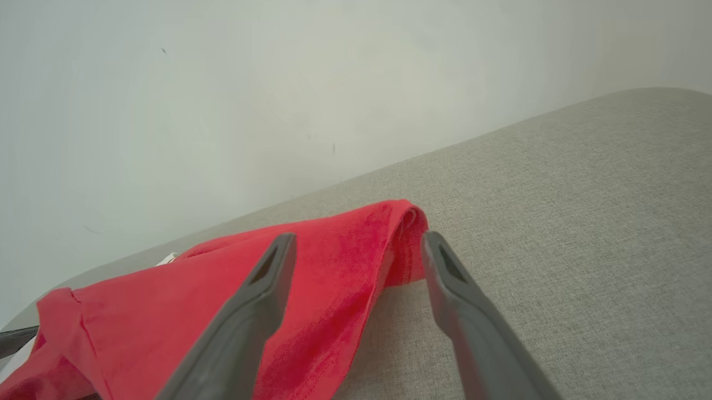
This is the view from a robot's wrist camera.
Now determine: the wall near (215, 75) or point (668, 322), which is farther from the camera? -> The wall near (215, 75)
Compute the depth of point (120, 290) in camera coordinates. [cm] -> About 21.2 cm
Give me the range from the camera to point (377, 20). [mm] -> About 448 mm
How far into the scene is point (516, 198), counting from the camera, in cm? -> About 24.9 cm
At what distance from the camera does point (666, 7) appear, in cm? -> About 40.8 cm
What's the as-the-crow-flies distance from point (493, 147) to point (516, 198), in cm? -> About 10.8 cm
